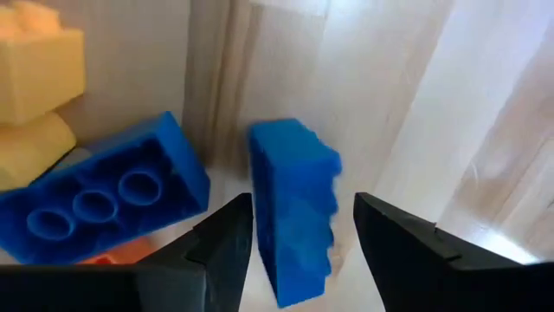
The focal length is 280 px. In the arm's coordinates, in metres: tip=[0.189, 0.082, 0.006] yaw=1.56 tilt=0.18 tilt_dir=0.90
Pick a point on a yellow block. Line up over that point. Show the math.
Yellow block: at (39, 64)
Where the gripper would land: (308, 205)
Offset right in the image ≈ -0.074 m
Offset up in the image ≈ 0.055 m
Image right, in the arm's axes = (cos(yaw), sin(yaw)) = (cos(1.56), sin(1.56)) = (0.011, 1.000)
Image up, in the arm's axes = (-sin(yaw), cos(yaw)) = (-1.000, 0.011)
Move = offset right · image right + offset up · image up = -0.074 · (0.011, 1.000) + 0.055 · (-1.000, 0.011) = (-0.056, -0.073) m
New position = tip + move = (0.189, 0.082) + (-0.056, -0.073) = (0.133, 0.009) m
Length of the move = √((-0.056)² + (-0.073)²) = 0.092 m
Lined up already (within 0.02 m)? 0.092 ≥ 0.02, so no
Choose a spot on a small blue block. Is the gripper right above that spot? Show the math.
Small blue block: at (294, 216)
Where the gripper would land: (308, 205)
Offset right in the image ≈ -0.009 m
Offset up in the image ≈ 0.010 m (as if seen from straight overhead; perspective puts the point's pixel below the landing spot)
Image right, in the arm's axes = (cos(yaw), sin(yaw)) = (cos(1.56), sin(1.56)) = (0.011, 1.000)
Image up, in the arm's axes = (-sin(yaw), cos(yaw)) = (-1.000, 0.011)
Move = offset right · image right + offset up · image up = -0.009 · (0.011, 1.000) + 0.010 · (-1.000, 0.011) = (-0.010, -0.009) m
New position = tip + move = (0.189, 0.082) + (-0.010, -0.009) = (0.179, 0.073) m
Length of the move = √((-0.010)² + (-0.009)²) = 0.013 m
Lined up (within 0.02 m)? 0.013 < 0.02, so yes
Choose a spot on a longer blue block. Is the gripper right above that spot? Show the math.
Longer blue block: at (103, 204)
Where the gripper would land: (308, 205)
Offset right in the image ≈ -0.067 m
Offset up in the image ≈ 0.015 m
Image right, in the arm's axes = (cos(yaw), sin(yaw)) = (cos(1.56), sin(1.56)) = (0.011, 1.000)
Image up, in the arm's axes = (-sin(yaw), cos(yaw)) = (-1.000, 0.011)
Move = offset right · image right + offset up · image up = -0.067 · (0.011, 1.000) + 0.015 · (-1.000, 0.011) = (-0.016, -0.067) m
New position = tip + move = (0.189, 0.082) + (-0.016, -0.067) = (0.173, 0.015) m
Length of the move = √((-0.016)² + (-0.067)²) = 0.069 m
Lined up (within 0.02 m)? 0.069 ≥ 0.02, so no
